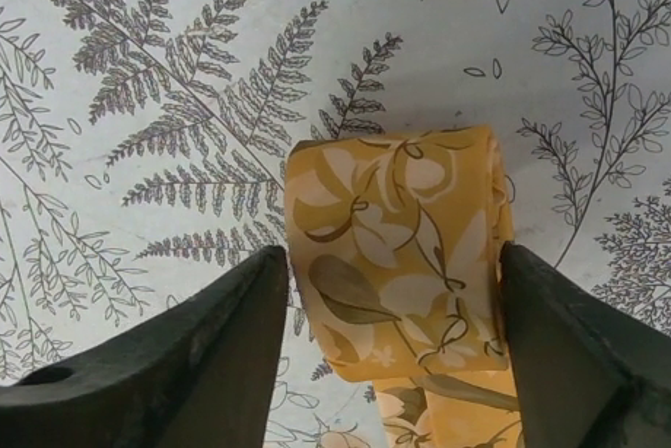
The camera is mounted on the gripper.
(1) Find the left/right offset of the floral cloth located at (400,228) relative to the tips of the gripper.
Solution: right: 0.002 m
